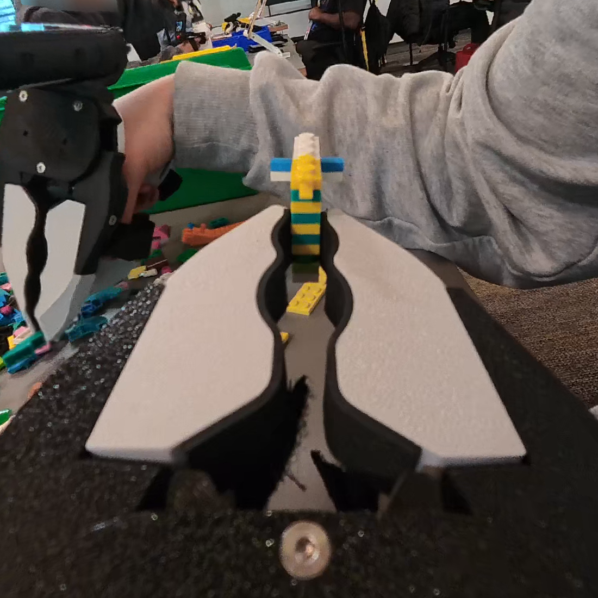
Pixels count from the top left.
(1) So how far away from us is the grey sleeve at pixel (514, 147) in this picture? Use cm. Round it. Format: JSON
Solution: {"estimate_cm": 25}
(2) So how far away from us is pixel (478, 4) in this picture? Use cm. Round it. Format: JSON
Solution: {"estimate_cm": 368}
(3) So how far away from us is pixel (248, 453) in this picture? Use cm. Round it. Format: JSON
Solution: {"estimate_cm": 8}
(4) So how far away from us is pixel (402, 93) in this picture? Use cm. Round it. Format: JSON
Solution: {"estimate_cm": 29}
(5) So how far away from us is pixel (452, 423) in this picture? Use cm. Round it. Format: JSON
Solution: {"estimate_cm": 7}
(6) So how far away from us is pixel (530, 198) in this picture? Use cm. Round it. Format: JSON
Solution: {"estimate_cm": 27}
(7) At what distance from the camera does pixel (154, 32) appear? Use cm. Round it. Format: JSON
Solution: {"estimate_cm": 191}
(8) Estimate the distance between the camera and pixel (430, 22). Use cm. Round it. Format: JSON
Solution: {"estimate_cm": 365}
